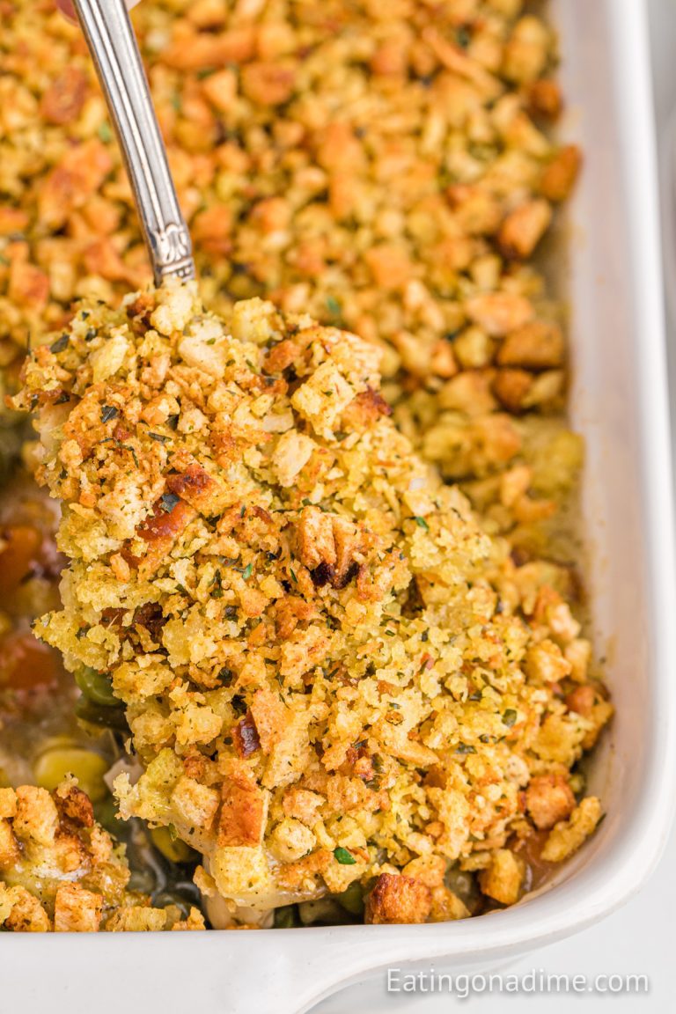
Prompt: Taking 57 centimeters as the threshold, is the serving portion at pixel (304, 616) beyond it from the camera?
Response: no

Prompt: Quick one: depth of the spot at (467, 578)?
Response: About 32.2 centimeters.

Prompt: Compute the depth of the spot at (551, 341) in camera coordinates.
Response: Estimated at 35.9 centimeters.

Prompt: Could you estimate how far the spot at (557, 467) is from the camera?
Response: 34.9 centimeters.

Prompt: Tell me how far it is between the spot at (467, 578) and the spot at (335, 311).
Response: Approximately 7.9 centimeters.

Prompt: Find the depth of the spot at (335, 311).
Response: That's 36.7 centimeters.

Prompt: I'm wondering how far the spot at (551, 341) is from the serving portion at pixel (304, 616).
Response: Around 10.0 centimeters.

